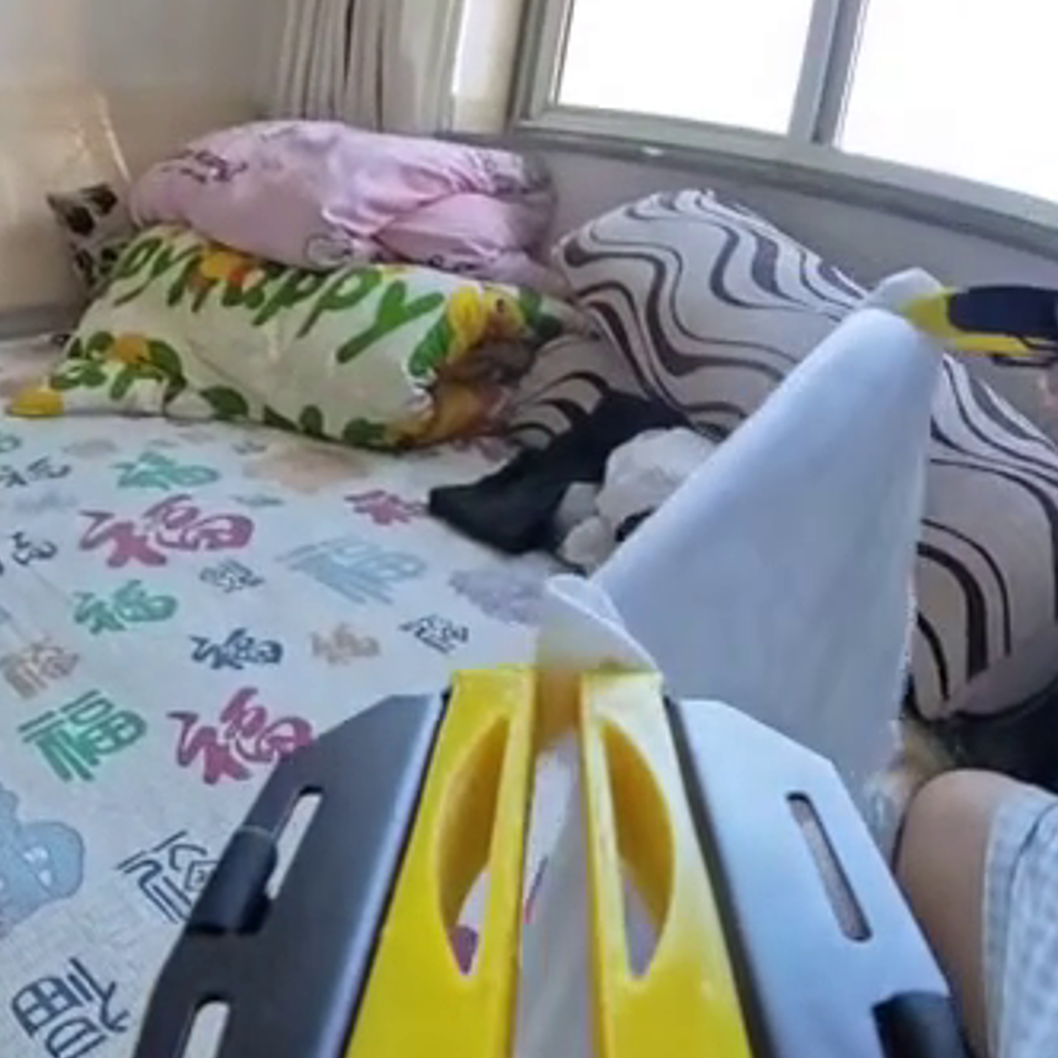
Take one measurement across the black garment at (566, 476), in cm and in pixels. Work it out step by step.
True size ≈ 33.3 cm
Opposite edges: (465, 533), (676, 415)
Apparent size = √((676 - 465)² + (533 - 415)²) = 242 px
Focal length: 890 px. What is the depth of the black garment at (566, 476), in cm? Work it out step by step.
Depth = focal length × true size / apparent size = 890 × 33.3 / 242 = 122.5 cm
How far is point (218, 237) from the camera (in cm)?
161.0
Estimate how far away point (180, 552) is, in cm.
101.4
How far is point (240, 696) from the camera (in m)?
0.79
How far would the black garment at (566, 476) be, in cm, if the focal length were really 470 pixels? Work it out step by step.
Depth = focal length × true size / apparent size = 470 × 33.3 / 242 = 64.7 cm
